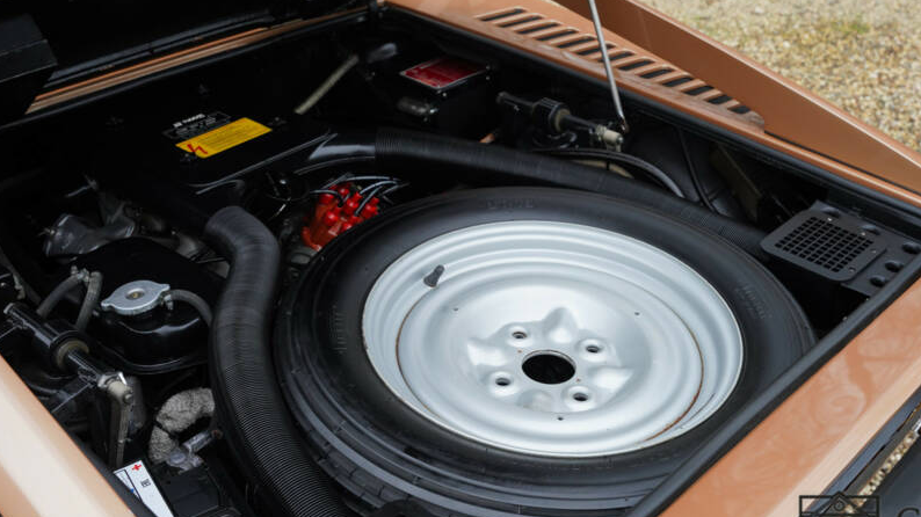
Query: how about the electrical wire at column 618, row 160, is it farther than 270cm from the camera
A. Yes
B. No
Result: B
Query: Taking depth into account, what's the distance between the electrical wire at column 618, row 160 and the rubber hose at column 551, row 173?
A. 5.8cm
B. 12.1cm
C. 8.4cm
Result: B
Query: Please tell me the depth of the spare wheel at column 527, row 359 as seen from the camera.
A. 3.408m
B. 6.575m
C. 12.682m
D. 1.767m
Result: D
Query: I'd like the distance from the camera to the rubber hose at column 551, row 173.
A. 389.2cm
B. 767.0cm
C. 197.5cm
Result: C
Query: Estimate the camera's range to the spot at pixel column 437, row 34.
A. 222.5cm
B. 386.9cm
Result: A
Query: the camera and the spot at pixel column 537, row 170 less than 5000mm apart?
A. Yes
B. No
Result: A
